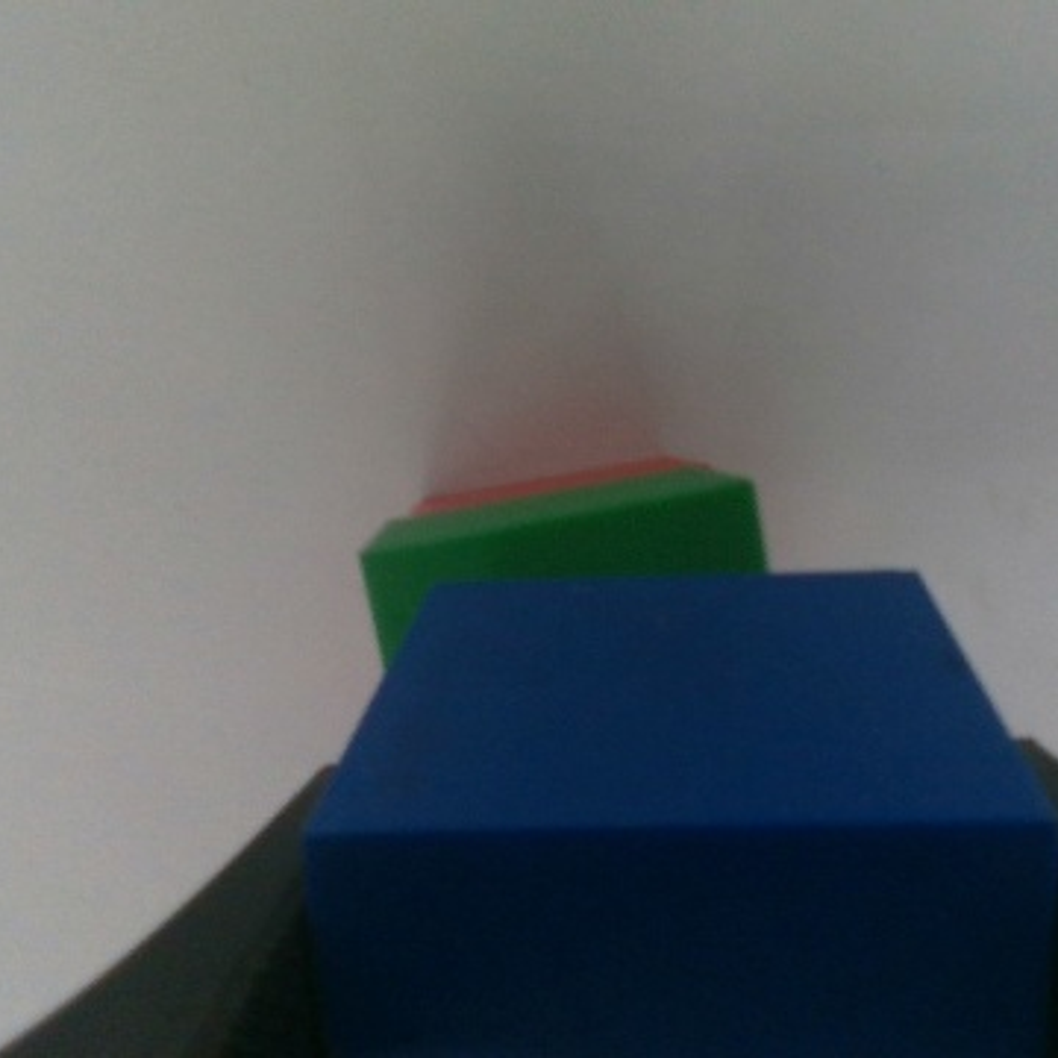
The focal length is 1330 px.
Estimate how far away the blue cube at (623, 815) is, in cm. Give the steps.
Physical span ≈ 5.4 cm
Edges: (312, 818), (1050, 813)
Span in pixels = √((1050 − 312)² + (818 − 813)²) = 738 px
Depth = focal length × physical span / span in pixels = 1330 × 5.4 / 738 = 9.7 cm
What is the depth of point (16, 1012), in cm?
25.7
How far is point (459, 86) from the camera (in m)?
0.255
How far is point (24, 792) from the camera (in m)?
0.256
